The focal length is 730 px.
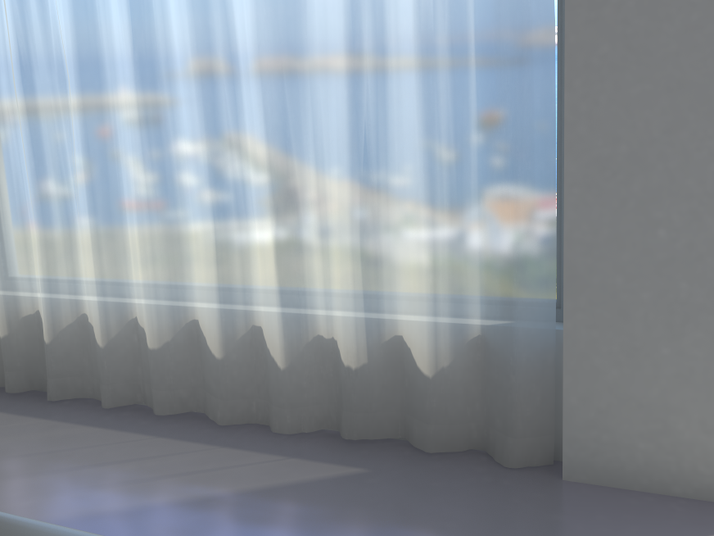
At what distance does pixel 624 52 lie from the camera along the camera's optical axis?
2190mm

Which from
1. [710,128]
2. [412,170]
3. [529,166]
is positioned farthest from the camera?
[412,170]

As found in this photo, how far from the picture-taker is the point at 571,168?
231 centimetres

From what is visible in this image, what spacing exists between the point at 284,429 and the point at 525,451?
100cm

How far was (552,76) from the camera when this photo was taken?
238 centimetres

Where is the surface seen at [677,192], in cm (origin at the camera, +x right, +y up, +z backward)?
(98, 23, -219)

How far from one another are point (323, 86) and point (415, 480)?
1483 mm

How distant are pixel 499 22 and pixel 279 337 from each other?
56.8 inches

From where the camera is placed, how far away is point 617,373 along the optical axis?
2359mm

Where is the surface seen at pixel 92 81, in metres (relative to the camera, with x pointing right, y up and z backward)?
(-1.14, 0.80, -3.18)

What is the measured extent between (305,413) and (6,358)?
169 cm

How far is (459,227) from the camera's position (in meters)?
2.60

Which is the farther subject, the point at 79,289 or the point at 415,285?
the point at 79,289

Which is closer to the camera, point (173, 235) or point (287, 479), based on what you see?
point (287, 479)

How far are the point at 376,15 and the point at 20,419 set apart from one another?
7.90ft

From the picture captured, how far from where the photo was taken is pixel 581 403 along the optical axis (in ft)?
7.96

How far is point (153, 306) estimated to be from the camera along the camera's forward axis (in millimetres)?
3218

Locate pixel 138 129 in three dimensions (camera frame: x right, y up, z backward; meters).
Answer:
(-0.91, 0.58, -3.08)

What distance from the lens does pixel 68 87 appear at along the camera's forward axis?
10.8 ft

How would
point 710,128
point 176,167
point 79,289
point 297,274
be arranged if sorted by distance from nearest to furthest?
point 710,128
point 297,274
point 176,167
point 79,289

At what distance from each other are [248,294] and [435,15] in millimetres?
1346

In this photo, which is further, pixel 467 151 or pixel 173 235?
pixel 173 235

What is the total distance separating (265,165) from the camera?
284 cm
